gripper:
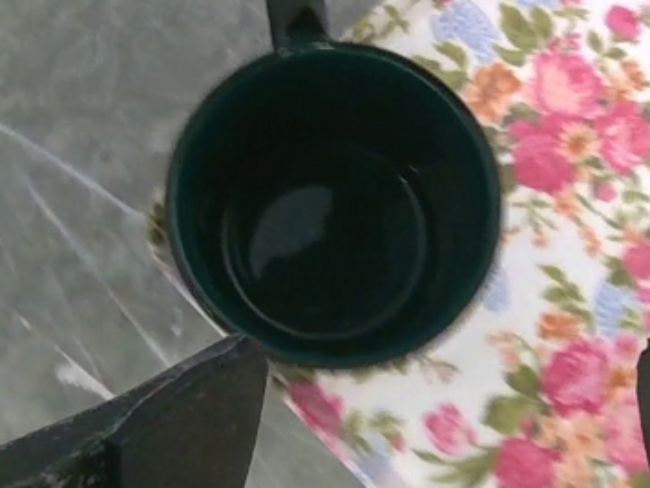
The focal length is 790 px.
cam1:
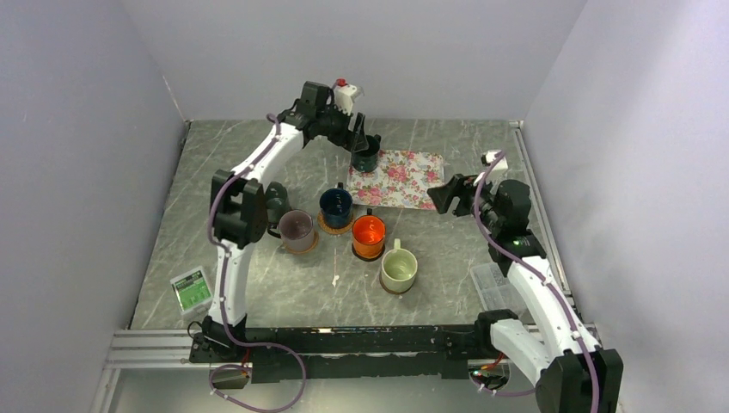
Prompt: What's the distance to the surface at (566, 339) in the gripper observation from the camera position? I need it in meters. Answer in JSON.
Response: {"value_m": 0.296}

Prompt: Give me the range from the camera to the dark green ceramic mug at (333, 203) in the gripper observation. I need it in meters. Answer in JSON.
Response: {"value_m": 0.291}

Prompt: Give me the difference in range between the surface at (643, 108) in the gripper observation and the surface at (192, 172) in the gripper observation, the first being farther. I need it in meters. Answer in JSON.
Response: {"value_m": 0.094}

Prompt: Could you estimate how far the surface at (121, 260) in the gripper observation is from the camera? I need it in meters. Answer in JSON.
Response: {"value_m": 0.293}

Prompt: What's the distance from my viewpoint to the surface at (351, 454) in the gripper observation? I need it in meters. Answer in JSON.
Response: {"value_m": 0.277}

